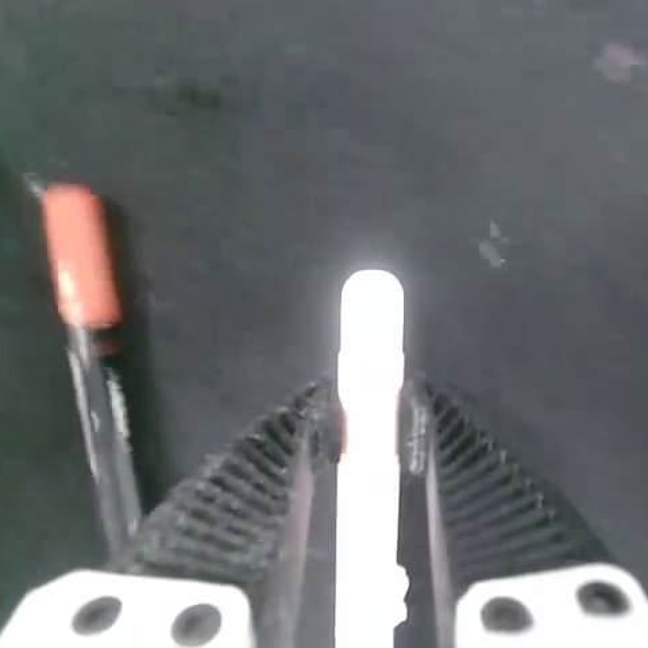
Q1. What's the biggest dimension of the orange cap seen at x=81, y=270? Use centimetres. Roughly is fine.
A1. 3 cm

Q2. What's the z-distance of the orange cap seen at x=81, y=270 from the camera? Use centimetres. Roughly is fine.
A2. 11 cm

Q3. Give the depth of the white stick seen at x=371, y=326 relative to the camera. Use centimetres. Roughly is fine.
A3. 12 cm

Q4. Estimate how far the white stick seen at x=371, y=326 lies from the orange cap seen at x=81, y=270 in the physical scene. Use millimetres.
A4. 55 mm

